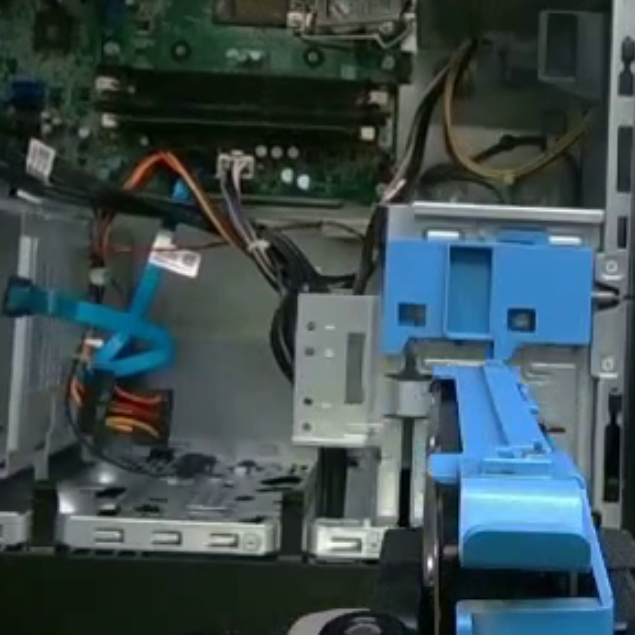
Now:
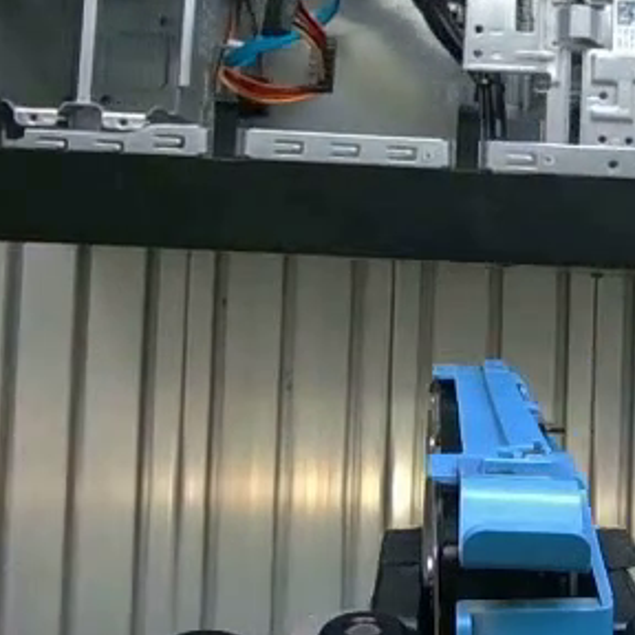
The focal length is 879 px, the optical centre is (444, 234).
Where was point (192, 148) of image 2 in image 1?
[10, 537]
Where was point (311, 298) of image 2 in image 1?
hidden
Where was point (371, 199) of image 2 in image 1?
[191, 591]
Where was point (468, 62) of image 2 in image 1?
[297, 434]
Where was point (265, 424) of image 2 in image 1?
out of view
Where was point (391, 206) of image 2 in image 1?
[211, 598]
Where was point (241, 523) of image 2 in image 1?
out of view
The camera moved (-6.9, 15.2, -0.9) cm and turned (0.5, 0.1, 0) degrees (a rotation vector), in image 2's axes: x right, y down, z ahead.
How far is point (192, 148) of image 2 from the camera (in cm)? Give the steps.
Match in image 1: (10, 537)
Lens distortion: small
Without the rotation = (10, 537) rotated by (-0.5, -0.1, 0) degrees = (7, 546)
Disparity in y = 546 - 148 = 398 px
Pixels from centre = 546 - 234 = 312 px
Depth = (focal length * move down - pixels from centre * move ahead) / disparity = (879 * 15.2 - 312 * (-0.9)) / 398 = (13360.8 - (-280.8)) / 398 = 13641.6 / 398 = 34.3 cm
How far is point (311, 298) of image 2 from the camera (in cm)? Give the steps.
Match in image 1: hidden, so can't triangulate
Depth ≈ 51.0 cm
